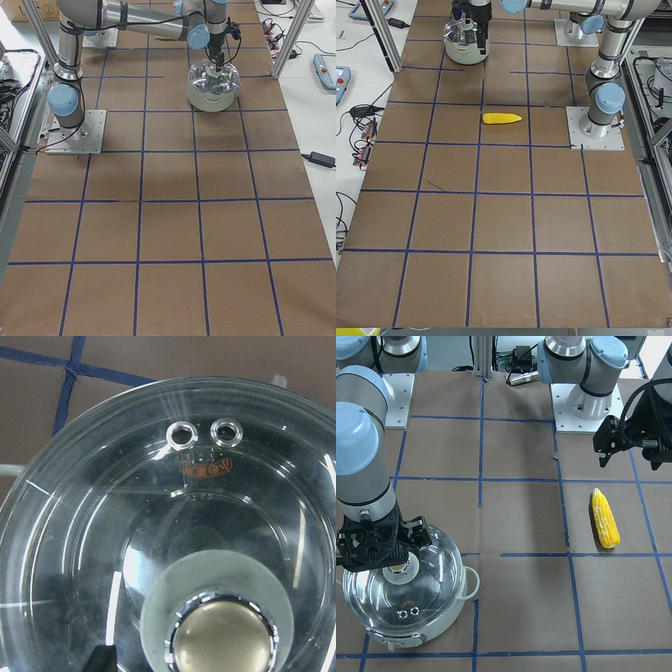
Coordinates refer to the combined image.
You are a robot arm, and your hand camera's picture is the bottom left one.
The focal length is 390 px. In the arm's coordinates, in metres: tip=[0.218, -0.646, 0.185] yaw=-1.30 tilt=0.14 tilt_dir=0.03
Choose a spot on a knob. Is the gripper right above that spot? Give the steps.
Knob: at (223, 647)
Going straight down, the gripper lands at: (232, 654)
Gap right in the image ≈ -0.005 m
Gap up in the image ≈ 0.008 m
Image right, in the arm's axes = (cos(yaw), sin(yaw)) = (cos(-1.30), sin(-1.30)) = (0.267, -0.964)
Image up, in the arm's axes = (-sin(yaw), cos(yaw)) = (0.964, 0.267)
Move = gap right × image right + gap up × image up = -0.005 × (0.267, -0.964) + 0.008 × (0.964, 0.267) = (0.006, 0.007) m
Target = tip + move = (0.218, -0.646) + (0.006, 0.007) = (0.224, -0.639) m
Distance to move = √(0.006² + 0.007²) = 0.009 m
Lined up (within 0.02 m)? 0.009 < 0.02, so yes
